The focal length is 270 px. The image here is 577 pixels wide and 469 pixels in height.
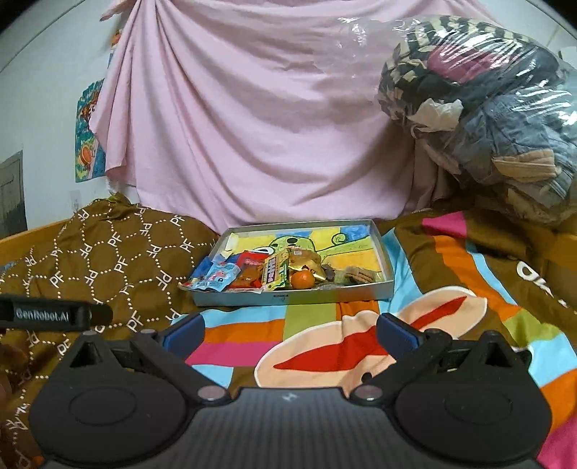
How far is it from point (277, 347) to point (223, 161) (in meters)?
0.482

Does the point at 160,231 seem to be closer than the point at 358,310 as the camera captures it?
No

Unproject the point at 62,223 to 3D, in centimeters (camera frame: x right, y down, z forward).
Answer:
(-62.0, -7.5, 52.6)

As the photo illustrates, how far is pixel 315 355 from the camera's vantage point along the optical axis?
0.350 m

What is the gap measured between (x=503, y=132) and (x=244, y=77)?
1.969ft

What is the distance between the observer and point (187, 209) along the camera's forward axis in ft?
2.106

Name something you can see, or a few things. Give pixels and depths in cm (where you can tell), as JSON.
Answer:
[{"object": "black bar", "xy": [54, 312]}, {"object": "pale blue packet", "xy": [218, 276], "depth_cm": 44.5}, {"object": "soft striped blanket", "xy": [317, 318], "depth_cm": 39.8}, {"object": "clear plastic bag", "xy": [487, 108]}, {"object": "brown quilt", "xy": [119, 253], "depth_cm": 45.8}, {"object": "tray", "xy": [379, 250], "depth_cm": 52.8}]

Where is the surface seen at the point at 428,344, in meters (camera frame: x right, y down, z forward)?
(0.046, 0.031, 0.077)

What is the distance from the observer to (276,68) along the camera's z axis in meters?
0.604

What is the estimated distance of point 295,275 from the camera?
0.417 metres

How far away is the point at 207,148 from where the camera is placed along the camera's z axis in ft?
2.083

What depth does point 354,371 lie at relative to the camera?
303 mm

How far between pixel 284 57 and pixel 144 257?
23.94 inches

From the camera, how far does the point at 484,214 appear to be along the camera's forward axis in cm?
43.3

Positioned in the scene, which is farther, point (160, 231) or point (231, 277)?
point (160, 231)

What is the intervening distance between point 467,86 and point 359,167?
346mm

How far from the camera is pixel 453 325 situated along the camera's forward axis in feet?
0.931

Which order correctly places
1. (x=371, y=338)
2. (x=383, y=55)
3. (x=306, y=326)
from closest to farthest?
(x=371, y=338)
(x=306, y=326)
(x=383, y=55)
